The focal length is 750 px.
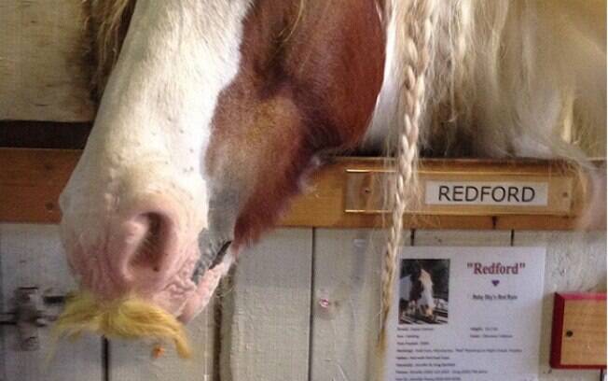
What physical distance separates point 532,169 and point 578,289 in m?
0.14

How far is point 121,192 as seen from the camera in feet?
1.41

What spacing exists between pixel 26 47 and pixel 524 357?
0.51 meters

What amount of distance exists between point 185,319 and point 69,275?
0.20 m

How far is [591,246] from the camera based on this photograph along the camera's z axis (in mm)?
672

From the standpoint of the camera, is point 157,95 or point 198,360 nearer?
point 157,95

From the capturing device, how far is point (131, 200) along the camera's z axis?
426 millimetres

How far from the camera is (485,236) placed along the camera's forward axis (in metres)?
0.66

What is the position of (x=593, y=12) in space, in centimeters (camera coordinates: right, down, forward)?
(23, -14, 59)

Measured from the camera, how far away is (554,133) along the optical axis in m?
0.63

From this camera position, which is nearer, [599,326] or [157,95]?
[157,95]

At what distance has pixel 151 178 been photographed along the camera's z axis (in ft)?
1.42

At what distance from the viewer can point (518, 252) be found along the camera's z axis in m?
0.67

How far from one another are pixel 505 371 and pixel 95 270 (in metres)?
0.42

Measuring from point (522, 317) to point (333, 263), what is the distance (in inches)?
7.2

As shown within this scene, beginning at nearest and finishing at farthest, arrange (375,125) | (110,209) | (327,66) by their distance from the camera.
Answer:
(110,209), (327,66), (375,125)

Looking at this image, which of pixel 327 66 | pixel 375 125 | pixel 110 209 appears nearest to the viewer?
pixel 110 209

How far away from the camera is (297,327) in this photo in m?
0.67

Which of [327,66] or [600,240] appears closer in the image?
[327,66]

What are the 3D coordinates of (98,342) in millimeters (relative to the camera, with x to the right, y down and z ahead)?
(-179, 132, 655)

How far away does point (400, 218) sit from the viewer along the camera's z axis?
1.80ft

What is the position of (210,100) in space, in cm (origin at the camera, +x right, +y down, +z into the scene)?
(-6, -6, 47)

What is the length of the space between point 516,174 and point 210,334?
0.30 meters
